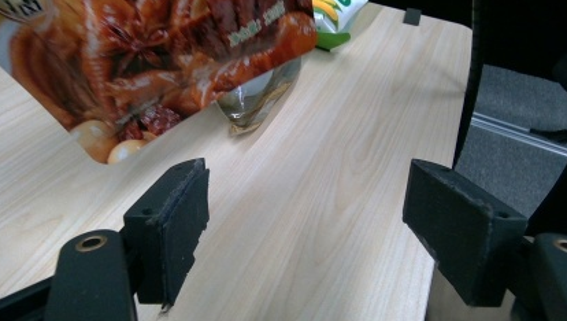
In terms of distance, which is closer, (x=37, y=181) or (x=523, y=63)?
(x=37, y=181)

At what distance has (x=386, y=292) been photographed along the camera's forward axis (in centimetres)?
18.1

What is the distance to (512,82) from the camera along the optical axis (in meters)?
1.377

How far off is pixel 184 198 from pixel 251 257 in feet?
0.409

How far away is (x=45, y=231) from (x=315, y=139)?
0.208 metres

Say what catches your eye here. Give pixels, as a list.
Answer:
- red-and-green snack pouch [162,56]

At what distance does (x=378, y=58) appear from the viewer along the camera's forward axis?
1.125 feet

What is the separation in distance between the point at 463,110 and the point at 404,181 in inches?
5.37

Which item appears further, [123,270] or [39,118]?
[39,118]

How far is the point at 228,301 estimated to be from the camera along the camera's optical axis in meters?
0.174

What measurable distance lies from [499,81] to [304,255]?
160.7cm

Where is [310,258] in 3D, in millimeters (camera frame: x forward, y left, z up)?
(192, -17, -63)

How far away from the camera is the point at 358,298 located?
0.179m

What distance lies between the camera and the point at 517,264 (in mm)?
71

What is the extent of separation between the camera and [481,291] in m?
0.074

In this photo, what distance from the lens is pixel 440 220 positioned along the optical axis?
0.088m

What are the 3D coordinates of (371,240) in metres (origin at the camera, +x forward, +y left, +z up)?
(0.202, -0.060, -0.054)

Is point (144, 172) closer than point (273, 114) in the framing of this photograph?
Yes
